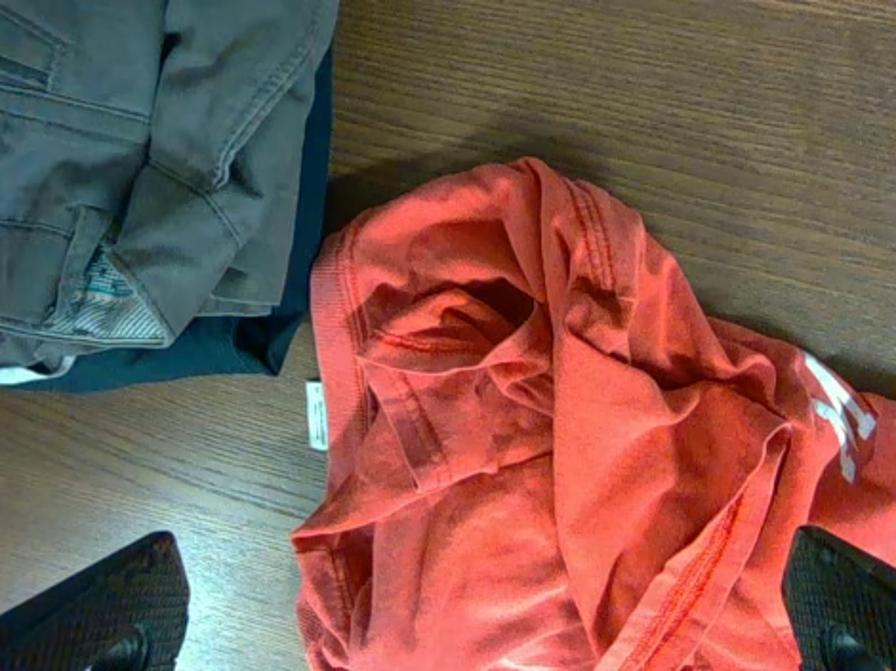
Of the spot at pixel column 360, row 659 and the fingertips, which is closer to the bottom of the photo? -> The spot at pixel column 360, row 659
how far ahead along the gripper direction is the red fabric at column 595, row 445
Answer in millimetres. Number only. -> 131
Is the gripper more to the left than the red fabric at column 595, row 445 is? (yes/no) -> Yes
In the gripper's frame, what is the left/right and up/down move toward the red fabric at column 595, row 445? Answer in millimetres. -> 42 right / 71 down
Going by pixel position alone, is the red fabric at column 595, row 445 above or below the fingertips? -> Above
